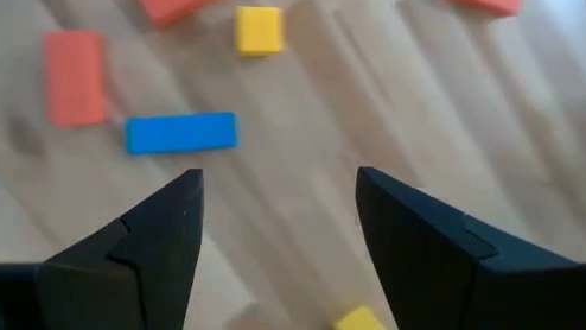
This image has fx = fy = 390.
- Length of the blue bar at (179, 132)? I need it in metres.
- 0.079 metres.
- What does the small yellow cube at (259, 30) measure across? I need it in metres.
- 0.033 metres.
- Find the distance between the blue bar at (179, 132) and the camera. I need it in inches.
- 10.8 inches.
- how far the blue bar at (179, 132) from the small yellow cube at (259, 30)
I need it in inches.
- 3.6 inches.
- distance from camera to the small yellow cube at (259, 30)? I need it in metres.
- 0.264 metres.
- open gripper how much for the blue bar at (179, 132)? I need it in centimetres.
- 2.6 centimetres.
